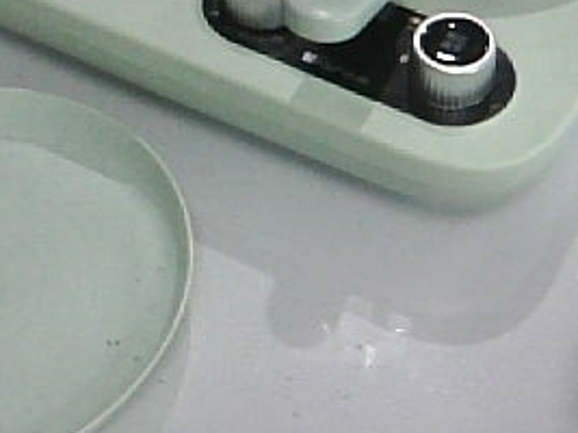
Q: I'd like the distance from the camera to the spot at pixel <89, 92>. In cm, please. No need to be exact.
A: The depth is 50 cm.
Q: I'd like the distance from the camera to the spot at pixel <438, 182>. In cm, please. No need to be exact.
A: The depth is 41 cm.
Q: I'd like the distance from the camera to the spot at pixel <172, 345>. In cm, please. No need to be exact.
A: The depth is 42 cm.
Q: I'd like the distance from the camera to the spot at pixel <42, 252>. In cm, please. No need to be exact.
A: The depth is 45 cm.
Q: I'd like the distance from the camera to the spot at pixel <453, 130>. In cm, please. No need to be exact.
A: The depth is 40 cm.
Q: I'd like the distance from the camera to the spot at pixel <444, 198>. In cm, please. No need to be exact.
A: The depth is 42 cm.
